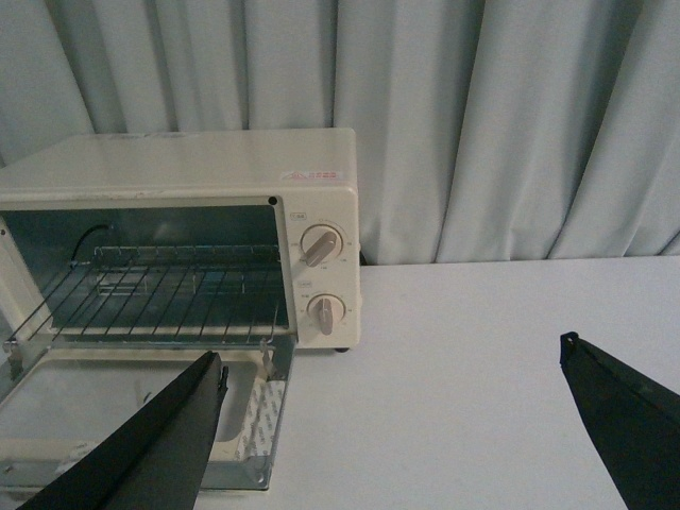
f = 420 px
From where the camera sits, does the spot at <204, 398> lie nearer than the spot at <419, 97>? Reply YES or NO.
YES

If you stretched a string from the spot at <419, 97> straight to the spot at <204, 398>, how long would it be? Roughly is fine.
0.47 metres

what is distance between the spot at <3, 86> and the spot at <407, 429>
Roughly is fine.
0.58 metres

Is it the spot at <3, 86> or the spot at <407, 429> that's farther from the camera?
The spot at <3, 86>

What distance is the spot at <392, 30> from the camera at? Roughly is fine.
0.44 metres

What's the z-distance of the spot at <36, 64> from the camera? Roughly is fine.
0.47 metres

